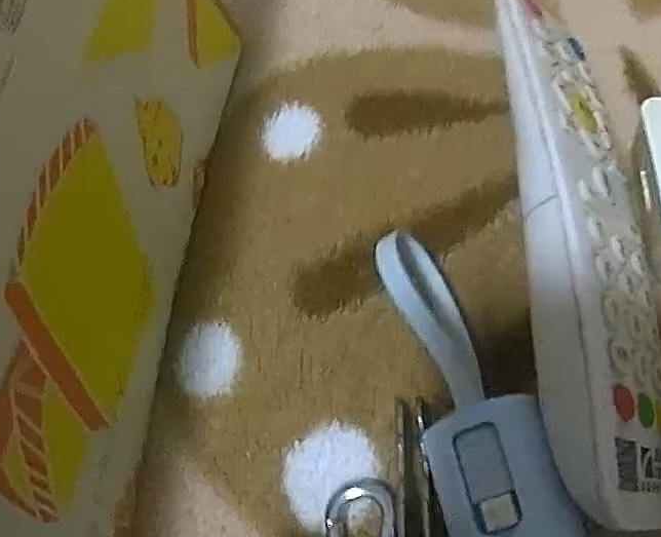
Would you say the spot at pixel (92, 180) sits under 60mm away from the camera?
nope

distance from the spot at pixel (569, 215) to the spot at pixel (92, 180)?
107mm

Tell me whether the spot at pixel (519, 247) is closer to the camera than the spot at pixel (569, 215).
nope

depth from camera for the spot at pixel (538, 446)
120mm

is the spot at pixel (551, 239) more distant from the lens than the spot at pixel (288, 285)
nope

